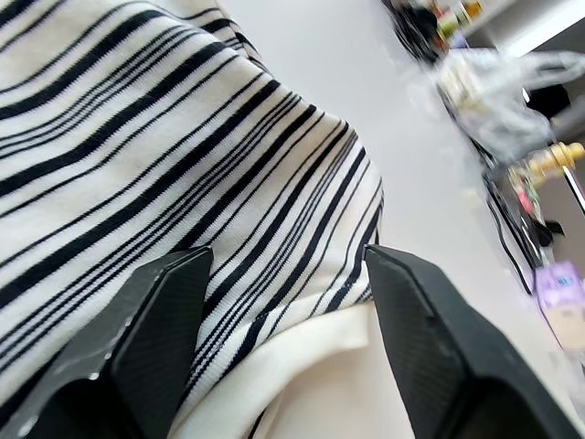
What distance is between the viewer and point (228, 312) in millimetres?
95

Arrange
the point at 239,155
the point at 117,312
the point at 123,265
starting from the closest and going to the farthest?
the point at 117,312 < the point at 123,265 < the point at 239,155

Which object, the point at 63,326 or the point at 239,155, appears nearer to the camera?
the point at 63,326

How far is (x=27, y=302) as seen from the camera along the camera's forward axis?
67 millimetres

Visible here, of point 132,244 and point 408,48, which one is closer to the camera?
point 132,244

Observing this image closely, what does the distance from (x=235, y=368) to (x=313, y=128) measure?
0.360ft

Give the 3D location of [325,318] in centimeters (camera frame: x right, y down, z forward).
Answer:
(1.4, 3.2, 10.9)

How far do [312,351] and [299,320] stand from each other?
0.012 m

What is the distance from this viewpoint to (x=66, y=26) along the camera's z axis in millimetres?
86

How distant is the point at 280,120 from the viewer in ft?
0.404

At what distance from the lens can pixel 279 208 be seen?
0.118m

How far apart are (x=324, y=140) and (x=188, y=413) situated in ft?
0.410

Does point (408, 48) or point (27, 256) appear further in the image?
point (408, 48)

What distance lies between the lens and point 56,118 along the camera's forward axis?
0.268 ft

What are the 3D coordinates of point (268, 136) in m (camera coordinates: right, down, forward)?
(-0.010, -0.042, 0.118)

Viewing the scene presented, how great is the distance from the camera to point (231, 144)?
108 millimetres

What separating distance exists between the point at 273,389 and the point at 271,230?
0.057 metres

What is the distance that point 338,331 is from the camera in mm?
108

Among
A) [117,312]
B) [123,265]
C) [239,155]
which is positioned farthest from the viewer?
[239,155]

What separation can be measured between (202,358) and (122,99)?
87 mm

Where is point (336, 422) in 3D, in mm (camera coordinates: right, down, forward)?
(18, 72, 108)

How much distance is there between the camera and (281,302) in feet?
0.343
